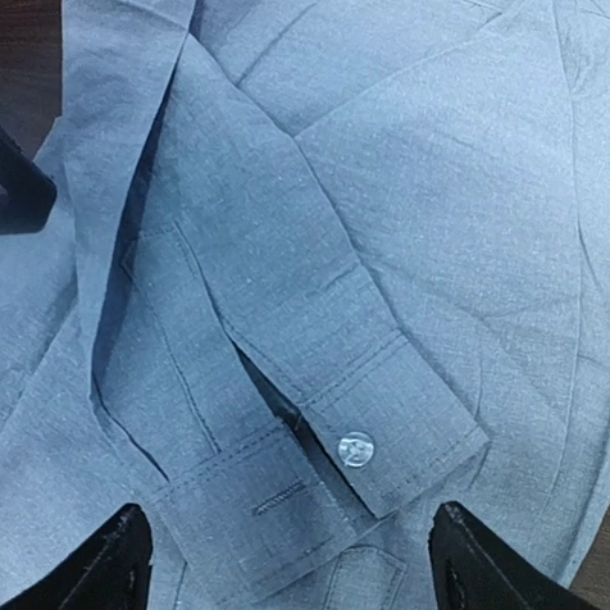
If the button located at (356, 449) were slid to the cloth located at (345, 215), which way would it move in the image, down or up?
Up.
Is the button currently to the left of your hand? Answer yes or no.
No.
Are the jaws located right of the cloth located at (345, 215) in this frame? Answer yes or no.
No.
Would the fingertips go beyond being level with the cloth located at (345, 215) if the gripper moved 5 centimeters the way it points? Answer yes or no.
No.
